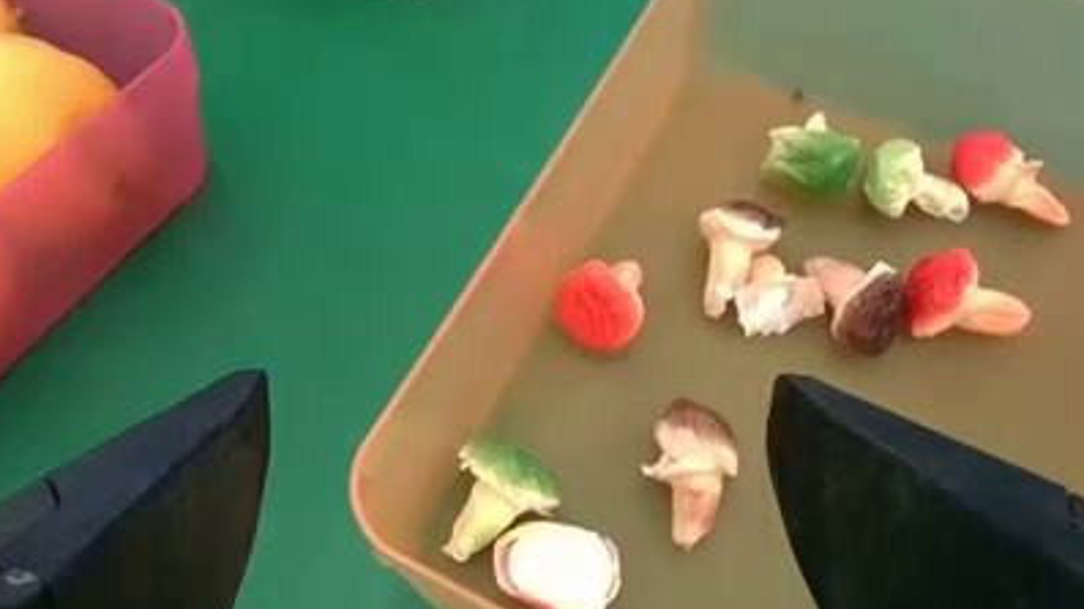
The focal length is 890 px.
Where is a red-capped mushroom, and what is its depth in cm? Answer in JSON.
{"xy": [951, 301], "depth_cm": 26.7}
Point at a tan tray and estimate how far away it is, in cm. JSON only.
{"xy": [929, 45], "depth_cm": 30.1}
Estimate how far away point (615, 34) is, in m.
0.373
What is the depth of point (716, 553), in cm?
24.8
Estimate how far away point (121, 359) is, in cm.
29.9
